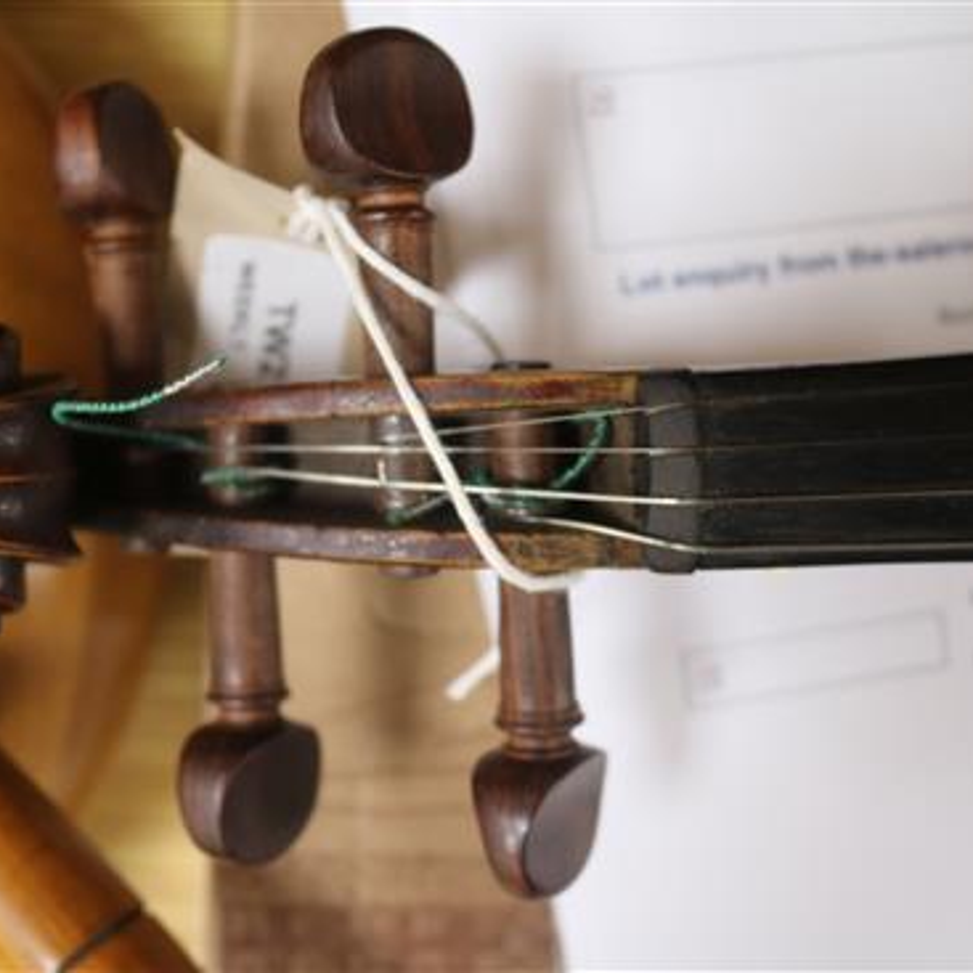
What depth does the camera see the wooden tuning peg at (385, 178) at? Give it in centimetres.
27.9 centimetres
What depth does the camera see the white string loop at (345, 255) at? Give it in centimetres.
28.8 centimetres
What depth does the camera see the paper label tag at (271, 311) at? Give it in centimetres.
32.4 centimetres
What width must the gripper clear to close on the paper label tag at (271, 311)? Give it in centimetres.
2.2 centimetres
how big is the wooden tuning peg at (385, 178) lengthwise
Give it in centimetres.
6.4 centimetres
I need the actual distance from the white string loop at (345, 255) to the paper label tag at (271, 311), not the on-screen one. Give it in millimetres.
39 millimetres
